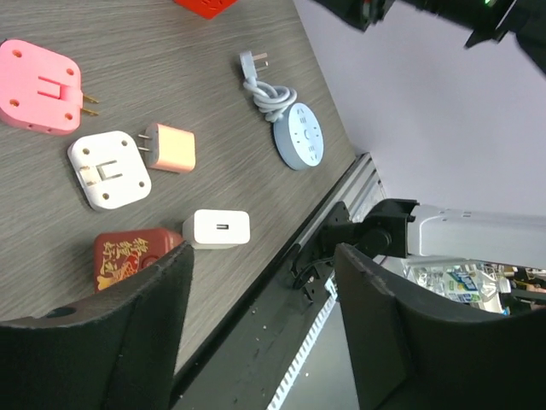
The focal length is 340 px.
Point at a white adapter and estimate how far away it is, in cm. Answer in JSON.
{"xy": [111, 170], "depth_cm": 28.9}
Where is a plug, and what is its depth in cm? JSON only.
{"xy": [169, 147], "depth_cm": 32.7}
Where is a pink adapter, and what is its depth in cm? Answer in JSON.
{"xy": [43, 97], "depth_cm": 25.7}
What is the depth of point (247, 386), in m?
0.38
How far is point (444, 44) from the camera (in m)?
0.60
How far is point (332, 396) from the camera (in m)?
0.50
